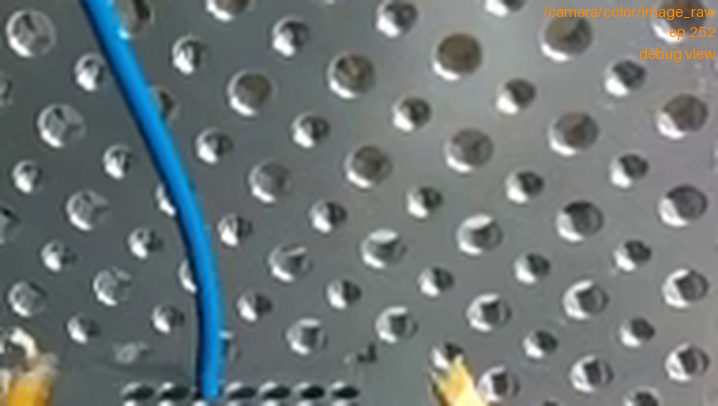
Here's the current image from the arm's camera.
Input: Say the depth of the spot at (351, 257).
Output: 24.4 centimetres
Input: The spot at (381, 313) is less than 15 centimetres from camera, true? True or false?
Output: false
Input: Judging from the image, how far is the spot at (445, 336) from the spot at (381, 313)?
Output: 1.5 centimetres
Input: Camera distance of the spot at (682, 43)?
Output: 22.2 centimetres
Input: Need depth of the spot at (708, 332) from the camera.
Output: 25.5 centimetres
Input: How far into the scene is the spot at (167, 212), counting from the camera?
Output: 23.7 centimetres
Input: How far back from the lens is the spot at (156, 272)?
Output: 24.5 centimetres
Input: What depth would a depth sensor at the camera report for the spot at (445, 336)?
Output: 25.5 centimetres
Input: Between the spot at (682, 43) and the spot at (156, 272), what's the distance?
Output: 11.5 centimetres
